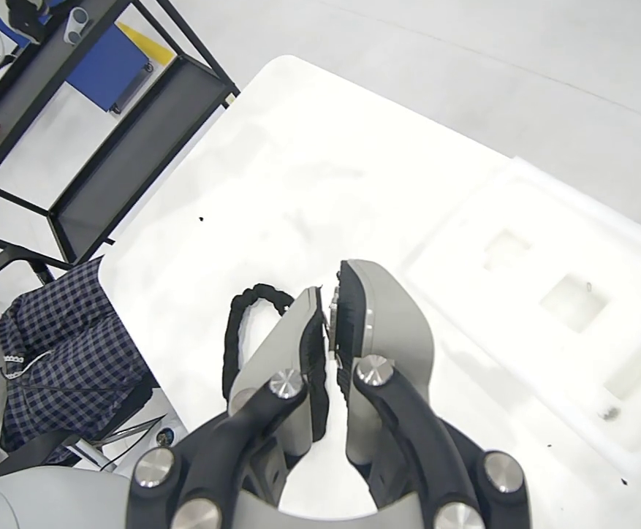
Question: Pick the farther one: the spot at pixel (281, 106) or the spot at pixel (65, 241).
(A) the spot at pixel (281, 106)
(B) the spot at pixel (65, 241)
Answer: (B) the spot at pixel (65, 241)

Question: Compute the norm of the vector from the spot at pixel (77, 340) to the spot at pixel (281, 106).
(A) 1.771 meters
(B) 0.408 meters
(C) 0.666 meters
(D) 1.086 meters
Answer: (C) 0.666 meters

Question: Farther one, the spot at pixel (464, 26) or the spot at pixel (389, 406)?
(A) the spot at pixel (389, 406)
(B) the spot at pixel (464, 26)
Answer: (B) the spot at pixel (464, 26)

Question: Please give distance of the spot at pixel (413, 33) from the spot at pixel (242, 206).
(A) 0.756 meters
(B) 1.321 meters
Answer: (B) 1.321 meters

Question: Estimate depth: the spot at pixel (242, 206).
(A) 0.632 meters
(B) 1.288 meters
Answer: (A) 0.632 meters

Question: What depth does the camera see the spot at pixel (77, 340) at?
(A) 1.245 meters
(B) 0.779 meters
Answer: (B) 0.779 meters

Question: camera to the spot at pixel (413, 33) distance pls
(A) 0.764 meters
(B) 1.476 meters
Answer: (B) 1.476 meters

